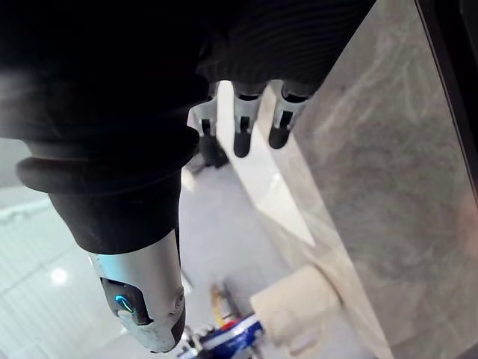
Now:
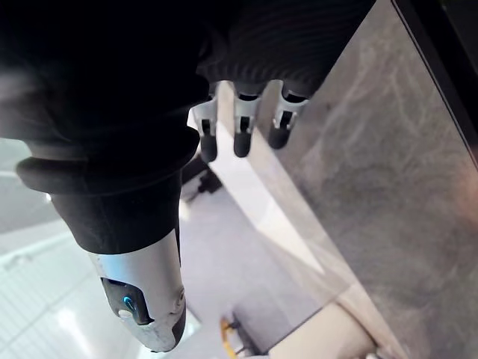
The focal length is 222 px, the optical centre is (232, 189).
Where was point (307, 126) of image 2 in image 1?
[321, 103]
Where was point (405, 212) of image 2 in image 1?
[395, 193]
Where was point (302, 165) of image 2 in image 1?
[312, 138]
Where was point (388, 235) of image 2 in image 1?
[376, 211]
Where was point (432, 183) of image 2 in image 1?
[423, 170]
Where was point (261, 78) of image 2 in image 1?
on the gripper
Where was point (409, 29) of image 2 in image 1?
[426, 26]
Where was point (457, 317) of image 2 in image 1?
[427, 293]
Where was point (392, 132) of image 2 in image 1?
[395, 119]
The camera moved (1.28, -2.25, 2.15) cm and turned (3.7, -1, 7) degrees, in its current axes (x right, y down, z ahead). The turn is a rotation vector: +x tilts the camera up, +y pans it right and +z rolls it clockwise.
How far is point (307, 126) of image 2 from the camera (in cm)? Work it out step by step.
Same point in image 1: (321, 103)
Lens distortion: small
Corrected for the turn = (321, 103) rotated by (-3.7, 1, -7) degrees = (313, 108)
Parallax in y = 108 − 126 = -18 px
Pixels from centre = 108 − 189 = -81 px
Depth = (focal length × move down − pixels from centre × move ahead) / parallax = (222 × (-2.25) − (-81) × 2.15) / (-18) = (-499.5 − (-174.15)) / (-18) = -325.35 / (-18) = 18.1 cm
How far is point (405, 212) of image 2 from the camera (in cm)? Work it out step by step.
Same point in image 1: (395, 193)
Lens distortion: small
Corrected for the turn = (395, 193) rotated by (-3.7, 1, -7) degrees = (401, 187)
Parallax in y = 187 − 212 = -25 px
Pixels from centre = 187 − 189 = -2 px
Depth = (focal length × move down − pixels from centre × move ahead) / parallax = (222 × (-2.25) − (-2) × 2.15) / (-25) = (-499.5 − (-4.3)) / (-25) = -495.2 / (-25) = 19.8 cm
